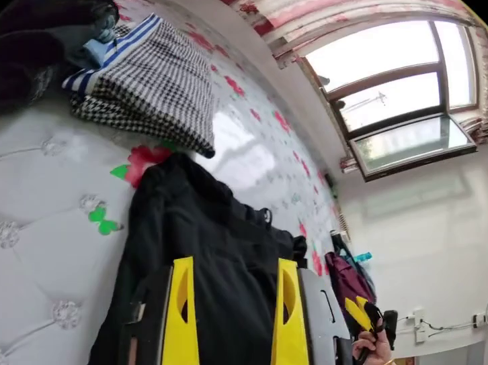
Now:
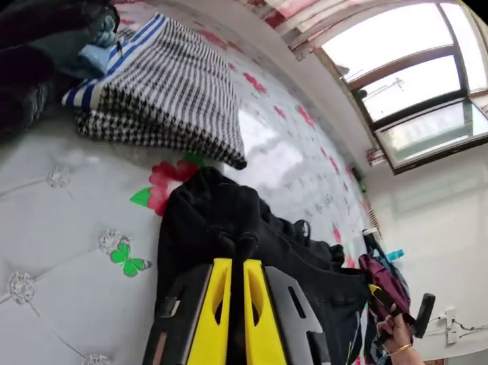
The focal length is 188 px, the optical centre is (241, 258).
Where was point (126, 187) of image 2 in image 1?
[107, 162]
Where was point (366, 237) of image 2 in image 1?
[333, 237]
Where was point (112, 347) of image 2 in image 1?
[81, 295]
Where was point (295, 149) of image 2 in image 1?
[267, 150]
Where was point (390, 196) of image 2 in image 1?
[360, 202]
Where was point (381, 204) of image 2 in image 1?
[351, 209]
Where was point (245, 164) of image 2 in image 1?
[213, 153]
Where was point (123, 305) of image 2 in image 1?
[94, 259]
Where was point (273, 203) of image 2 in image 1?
[236, 188]
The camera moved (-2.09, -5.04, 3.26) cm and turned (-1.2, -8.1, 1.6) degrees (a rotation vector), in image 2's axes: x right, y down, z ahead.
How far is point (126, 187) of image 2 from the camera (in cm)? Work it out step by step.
In image 1: (107, 162)
Lens distortion: too large to triangulate
Depth by eye ≈ 20.9 cm
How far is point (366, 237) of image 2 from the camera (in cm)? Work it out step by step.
In image 1: (333, 237)
Lens distortion: too large to triangulate
Depth by eye ≈ 107.9 cm
